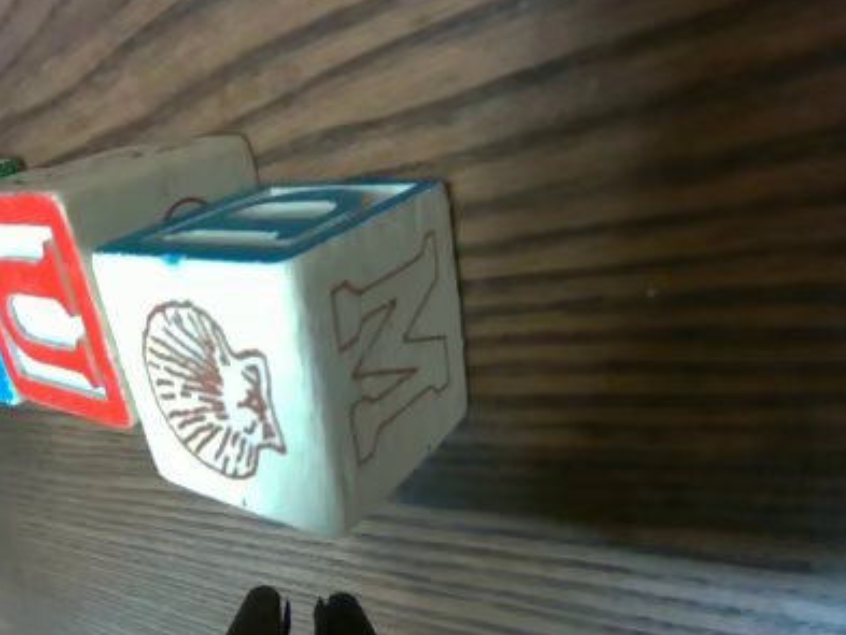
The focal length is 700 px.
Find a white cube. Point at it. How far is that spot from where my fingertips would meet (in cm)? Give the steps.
Where the fingertips would meet: pixel (319, 627), depth ≈ 9.5 cm
White cube: pixel (280, 300), depth ≈ 6.3 cm
Ahead = object depth − fingertip depth = 6.3 − 9.5 = -3.2 cm
Right of the fingertips ≈ -0.3 cm
Down from the fingertips ≈ -4.1 cm
Straight-line distance = √(ahead² + right² + down²) = √((-3.2)² + (-0.3)² + (-4.1)²) = 5.2 cm
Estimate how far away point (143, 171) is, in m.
0.083
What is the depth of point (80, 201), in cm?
7.7
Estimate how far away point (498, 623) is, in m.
0.107
